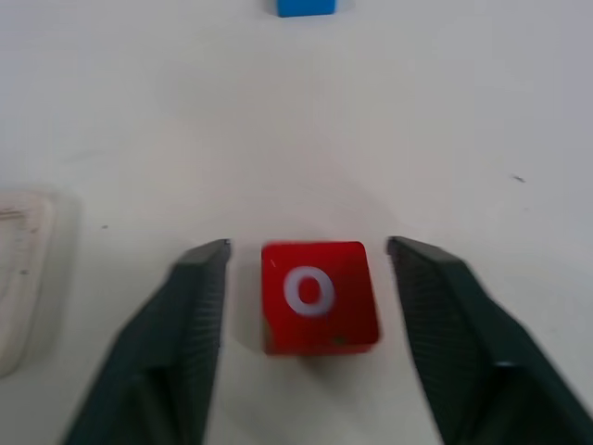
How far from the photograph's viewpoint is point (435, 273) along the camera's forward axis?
0.07m

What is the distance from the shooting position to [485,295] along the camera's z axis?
0.07 m

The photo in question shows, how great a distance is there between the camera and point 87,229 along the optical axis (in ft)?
0.42

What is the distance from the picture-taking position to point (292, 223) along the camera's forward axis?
0.429ft

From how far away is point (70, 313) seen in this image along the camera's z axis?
11.5 centimetres

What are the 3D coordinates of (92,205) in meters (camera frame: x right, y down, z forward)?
(-0.073, -0.006, 0.133)

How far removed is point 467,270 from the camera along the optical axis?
0.07 meters

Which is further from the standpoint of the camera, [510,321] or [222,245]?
[222,245]

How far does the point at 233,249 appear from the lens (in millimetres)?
126

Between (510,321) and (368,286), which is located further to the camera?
(368,286)

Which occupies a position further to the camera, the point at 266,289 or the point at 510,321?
the point at 266,289

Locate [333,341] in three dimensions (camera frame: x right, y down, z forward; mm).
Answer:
(11, 32, 98)

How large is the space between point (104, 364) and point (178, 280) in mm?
19

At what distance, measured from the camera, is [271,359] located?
0.11 m

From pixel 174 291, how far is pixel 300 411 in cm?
5.6

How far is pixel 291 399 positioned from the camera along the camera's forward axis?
103 mm

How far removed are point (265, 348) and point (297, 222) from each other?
0.05m

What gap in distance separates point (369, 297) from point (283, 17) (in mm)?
160

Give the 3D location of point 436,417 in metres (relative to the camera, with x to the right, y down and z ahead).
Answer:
(0.030, 0.041, 0.075)
